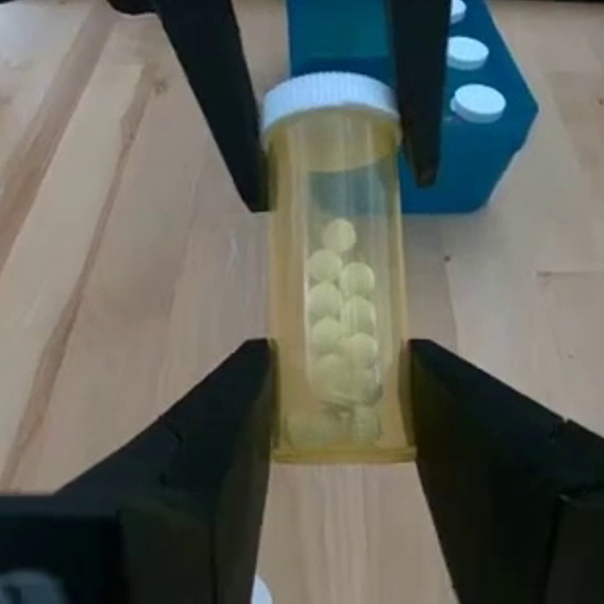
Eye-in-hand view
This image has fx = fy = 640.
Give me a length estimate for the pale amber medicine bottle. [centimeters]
6.5 centimeters
